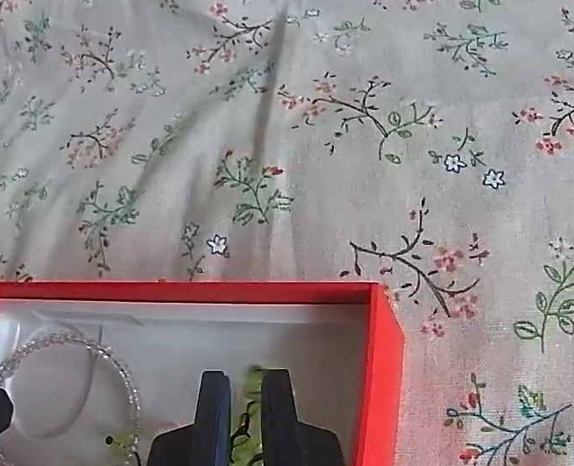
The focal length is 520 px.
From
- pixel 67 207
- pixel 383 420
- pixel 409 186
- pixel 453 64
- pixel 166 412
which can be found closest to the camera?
pixel 383 420

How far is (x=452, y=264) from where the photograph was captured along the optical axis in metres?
0.196

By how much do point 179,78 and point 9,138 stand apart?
0.141 metres

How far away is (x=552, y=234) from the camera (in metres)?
0.188

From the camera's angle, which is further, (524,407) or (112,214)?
(112,214)

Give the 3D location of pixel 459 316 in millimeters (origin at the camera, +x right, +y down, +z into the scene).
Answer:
(65, 31, 187)

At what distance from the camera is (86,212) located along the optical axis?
27.2cm

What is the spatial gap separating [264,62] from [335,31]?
0.047 m

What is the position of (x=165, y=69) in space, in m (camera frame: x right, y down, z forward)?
(-0.081, -0.112, 0.337)

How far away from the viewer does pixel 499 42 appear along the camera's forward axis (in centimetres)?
25.5

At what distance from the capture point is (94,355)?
0.628 feet

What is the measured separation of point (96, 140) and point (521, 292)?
25.7 centimetres

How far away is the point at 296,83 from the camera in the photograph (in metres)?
0.271

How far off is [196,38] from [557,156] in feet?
0.791

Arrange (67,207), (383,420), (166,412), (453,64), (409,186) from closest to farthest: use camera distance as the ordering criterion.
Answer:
(383,420), (166,412), (409,186), (453,64), (67,207)

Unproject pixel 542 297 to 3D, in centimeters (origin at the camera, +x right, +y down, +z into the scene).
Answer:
(9.6, 2.3, 17.9)

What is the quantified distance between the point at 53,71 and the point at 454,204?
0.330m

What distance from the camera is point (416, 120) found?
0.229 m

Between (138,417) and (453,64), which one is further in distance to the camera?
(453,64)

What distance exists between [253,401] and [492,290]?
98mm

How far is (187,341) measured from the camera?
0.175 metres

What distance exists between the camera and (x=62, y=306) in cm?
19.9

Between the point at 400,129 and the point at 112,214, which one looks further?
the point at 112,214
